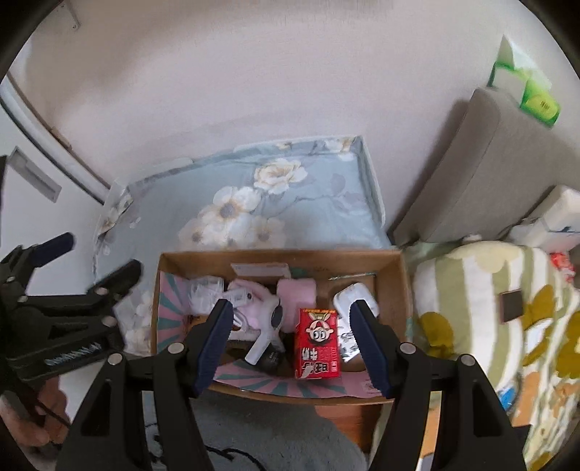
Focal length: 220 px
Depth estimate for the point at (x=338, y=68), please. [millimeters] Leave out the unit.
260
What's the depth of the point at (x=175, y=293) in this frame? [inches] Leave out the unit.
10.6
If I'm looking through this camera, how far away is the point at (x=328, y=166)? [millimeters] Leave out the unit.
407
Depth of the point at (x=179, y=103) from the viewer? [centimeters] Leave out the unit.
30.3
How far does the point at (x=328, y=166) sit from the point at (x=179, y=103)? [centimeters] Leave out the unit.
30.7
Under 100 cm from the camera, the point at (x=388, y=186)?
Yes
